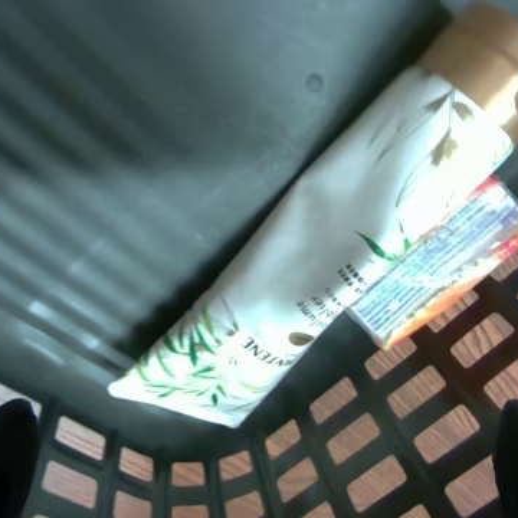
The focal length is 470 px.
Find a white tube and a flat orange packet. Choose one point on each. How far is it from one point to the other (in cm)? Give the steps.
White tube: at (343, 246), depth ≈ 17.6 cm
Flat orange packet: at (465, 246), depth ≈ 18.0 cm
Difference in the image plane ≈ 4.8 cm
Depth difference = 18.0 - 17.6 = 0.4 cm
Straight-line distance = sqrt(difference in the image plane^2 + depth difference^2) = sqrt(4.8^2 + 0.4^2) = 4.8 cm
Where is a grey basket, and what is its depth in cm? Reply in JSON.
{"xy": [12, 144], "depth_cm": 17.4}
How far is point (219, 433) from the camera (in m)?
0.255
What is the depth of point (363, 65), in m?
0.184
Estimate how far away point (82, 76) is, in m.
0.167
